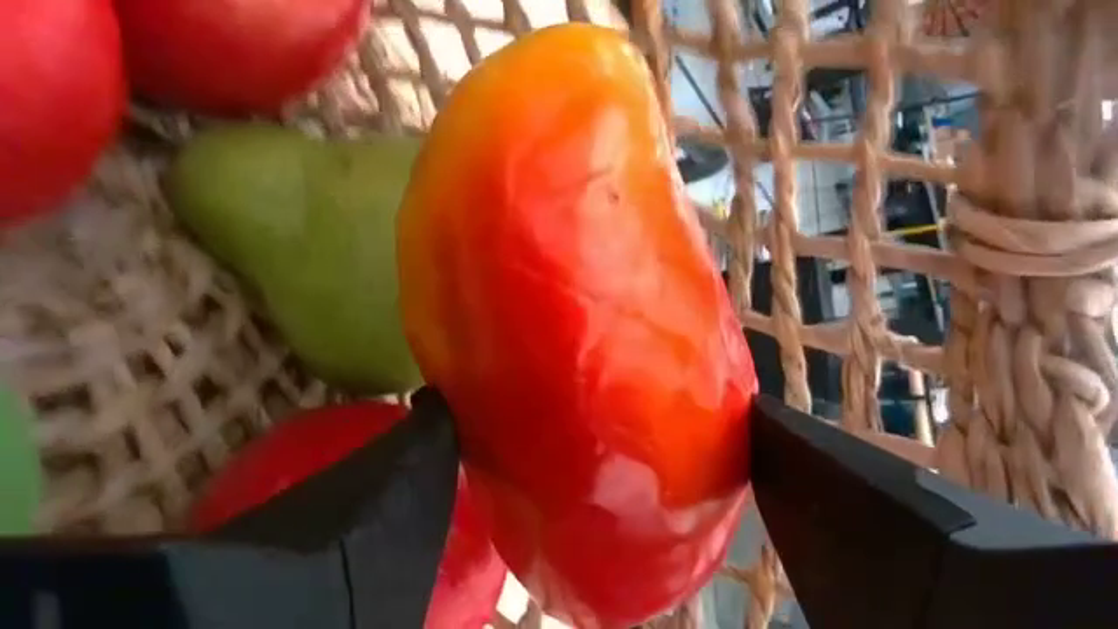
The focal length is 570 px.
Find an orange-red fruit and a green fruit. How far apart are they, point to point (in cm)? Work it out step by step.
Orange-red fruit: at (577, 315), depth ≈ 8.4 cm
Green fruit: at (289, 236), depth ≈ 15.6 cm
Offset in the image plane ≈ 7.9 cm
Depth offset = 15.6 - 8.4 = 7.2 cm
Distance = √(offset in the image plane² + depth offset²) = √(7.9² + 7.2²) = 10.7 cm
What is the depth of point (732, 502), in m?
0.10
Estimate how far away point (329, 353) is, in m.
0.16
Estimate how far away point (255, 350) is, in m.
0.17
